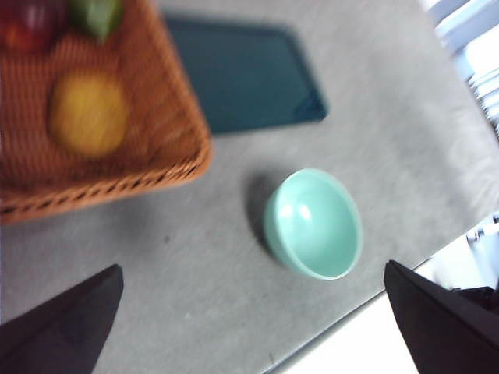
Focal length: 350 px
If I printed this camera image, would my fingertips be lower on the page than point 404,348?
no

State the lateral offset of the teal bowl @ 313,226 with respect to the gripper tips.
7.0 centimetres right

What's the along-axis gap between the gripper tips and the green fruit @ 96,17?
24.5 centimetres

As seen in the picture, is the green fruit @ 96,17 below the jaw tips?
no

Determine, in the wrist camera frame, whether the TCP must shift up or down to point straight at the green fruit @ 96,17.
up

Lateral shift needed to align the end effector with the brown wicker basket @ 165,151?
8.7 centimetres left

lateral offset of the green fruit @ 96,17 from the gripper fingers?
14.3 centimetres left

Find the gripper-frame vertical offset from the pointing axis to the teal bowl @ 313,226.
12.7 centimetres down

